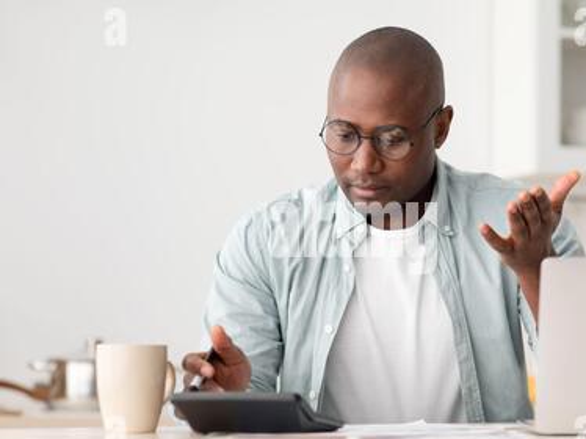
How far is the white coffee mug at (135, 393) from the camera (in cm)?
305.5
